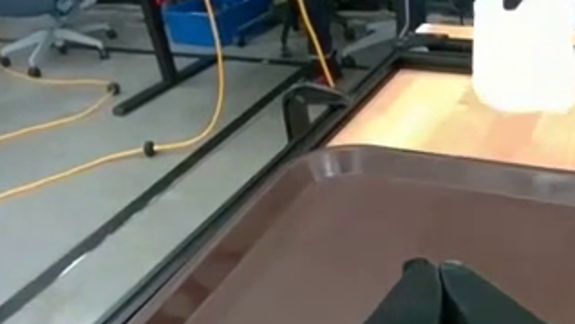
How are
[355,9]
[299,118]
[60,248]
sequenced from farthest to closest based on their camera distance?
[355,9] → [60,248] → [299,118]

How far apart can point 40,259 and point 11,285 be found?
0.423 feet

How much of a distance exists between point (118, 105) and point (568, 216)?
9.148ft

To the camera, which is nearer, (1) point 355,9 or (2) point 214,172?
(2) point 214,172

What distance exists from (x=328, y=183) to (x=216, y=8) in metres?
3.151

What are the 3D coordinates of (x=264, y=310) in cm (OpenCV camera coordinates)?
(-1.5, 10.7, 42.2)

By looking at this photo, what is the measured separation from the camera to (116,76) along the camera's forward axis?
343.6cm

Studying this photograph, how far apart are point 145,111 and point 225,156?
708mm

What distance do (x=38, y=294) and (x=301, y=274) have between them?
160.5 centimetres

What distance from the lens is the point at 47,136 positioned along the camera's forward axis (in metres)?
2.852

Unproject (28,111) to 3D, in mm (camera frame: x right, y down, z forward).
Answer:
(-1307, -253, 3184)

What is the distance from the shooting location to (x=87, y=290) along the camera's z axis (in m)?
1.813

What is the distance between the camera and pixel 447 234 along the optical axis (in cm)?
46.3

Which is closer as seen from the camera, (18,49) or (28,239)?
(28,239)

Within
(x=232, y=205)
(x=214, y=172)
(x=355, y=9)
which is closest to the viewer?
(x=232, y=205)

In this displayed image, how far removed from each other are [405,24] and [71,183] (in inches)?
56.76

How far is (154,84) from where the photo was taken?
3.191m

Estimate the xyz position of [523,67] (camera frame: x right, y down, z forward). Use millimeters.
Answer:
(219, -88, 523)

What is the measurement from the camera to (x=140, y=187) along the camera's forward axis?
2313 mm

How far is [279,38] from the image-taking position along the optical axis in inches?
142.29

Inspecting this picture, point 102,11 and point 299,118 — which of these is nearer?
point 299,118

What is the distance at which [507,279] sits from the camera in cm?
40.6

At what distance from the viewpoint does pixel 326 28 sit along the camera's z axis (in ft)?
8.628
